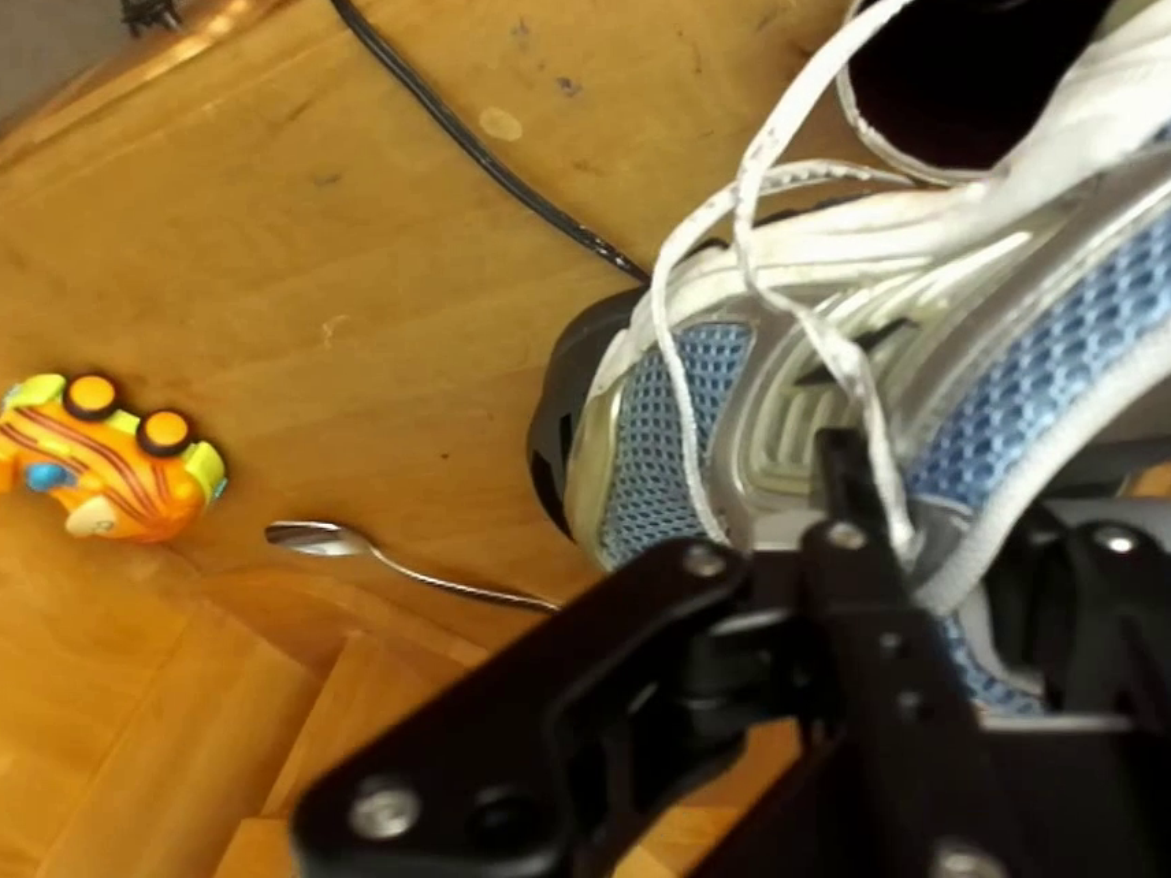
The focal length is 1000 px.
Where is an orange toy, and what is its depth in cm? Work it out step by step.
Pixel: (111, 454)
Endpoints: (69, 532), (131, 410)
Span in the image = sqrt((131 - 69)^2 + (532 - 410)^2) = 137 px
True span ≈ 7.8 cm
Distance = focal length * true span / span in the image = 1000 * 7.8 / 137 = 56.9 cm
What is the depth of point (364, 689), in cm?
71.7
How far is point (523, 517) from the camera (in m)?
0.605
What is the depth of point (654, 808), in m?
0.112
